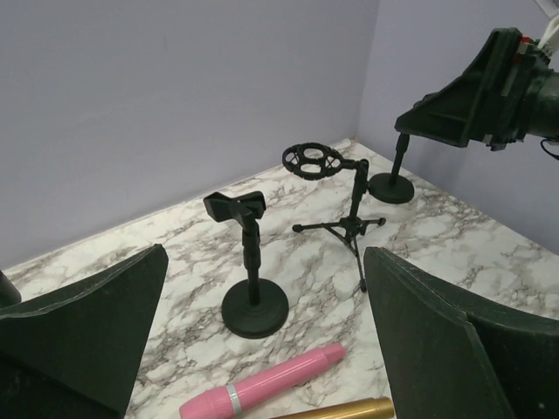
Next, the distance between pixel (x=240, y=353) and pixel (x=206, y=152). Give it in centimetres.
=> Approximately 43.3 cm.
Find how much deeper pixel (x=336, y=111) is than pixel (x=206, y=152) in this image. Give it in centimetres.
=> Approximately 18.9 cm.
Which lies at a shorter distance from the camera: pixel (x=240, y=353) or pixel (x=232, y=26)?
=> Pixel (x=240, y=353).
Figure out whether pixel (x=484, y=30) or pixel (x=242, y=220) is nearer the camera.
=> Pixel (x=242, y=220).
